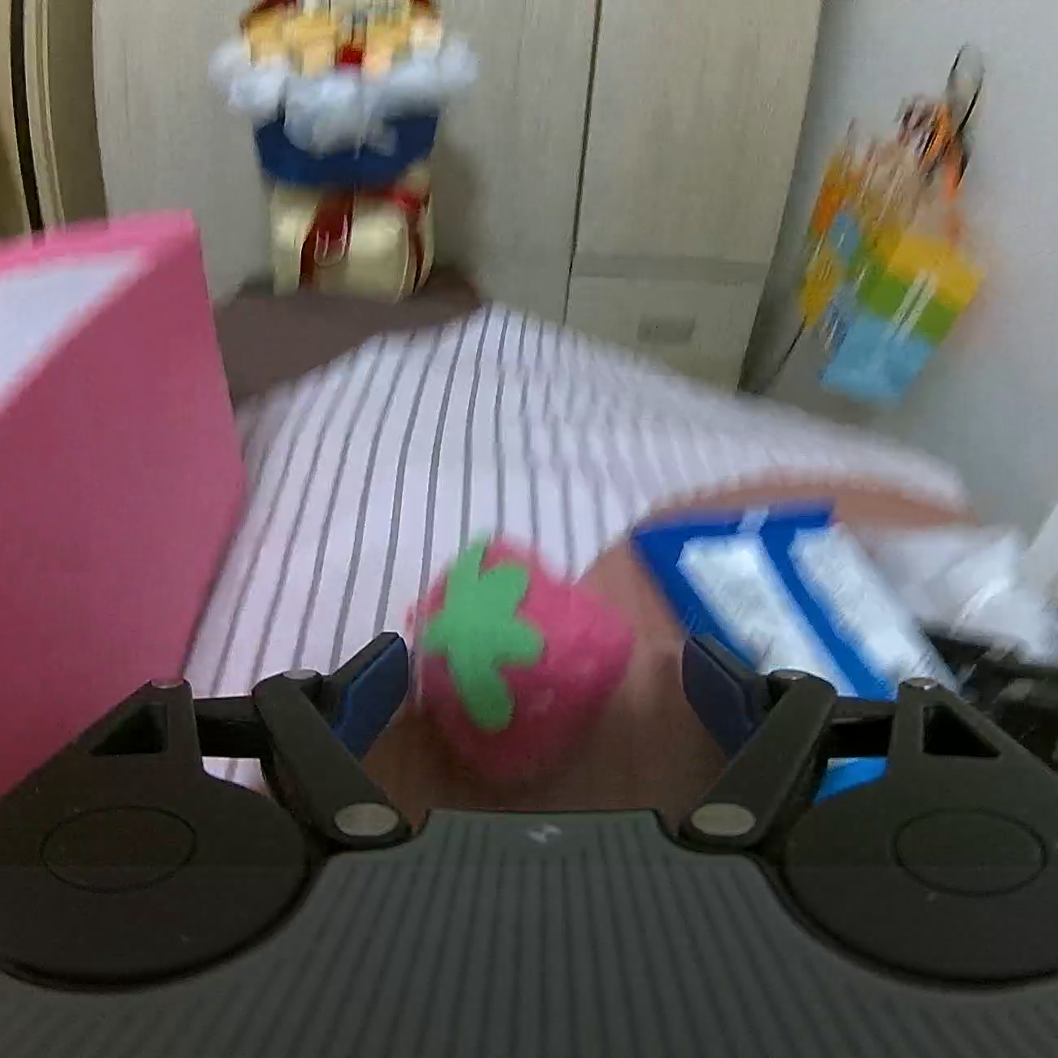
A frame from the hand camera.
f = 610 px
For the pink plush strawberry near 522,655, the width is 56 mm.
The pink box near 52,574 has a depth from the camera of 97 mm.
